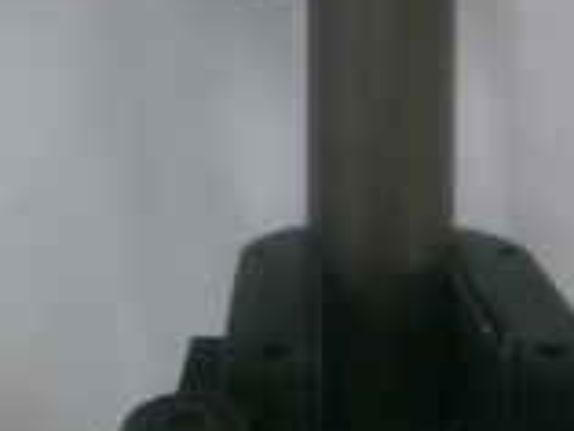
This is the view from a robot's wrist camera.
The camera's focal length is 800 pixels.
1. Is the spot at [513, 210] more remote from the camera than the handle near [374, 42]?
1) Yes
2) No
1) Yes
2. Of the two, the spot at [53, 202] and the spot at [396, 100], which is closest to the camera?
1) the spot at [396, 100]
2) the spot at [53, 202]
1) the spot at [396, 100]
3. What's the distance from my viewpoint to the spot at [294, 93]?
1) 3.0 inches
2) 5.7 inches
2) 5.7 inches
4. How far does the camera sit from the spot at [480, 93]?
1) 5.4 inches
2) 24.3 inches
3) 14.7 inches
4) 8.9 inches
1) 5.4 inches
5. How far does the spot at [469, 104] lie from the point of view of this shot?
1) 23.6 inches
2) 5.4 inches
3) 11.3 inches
2) 5.4 inches
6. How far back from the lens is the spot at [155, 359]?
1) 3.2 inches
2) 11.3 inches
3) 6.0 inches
3) 6.0 inches
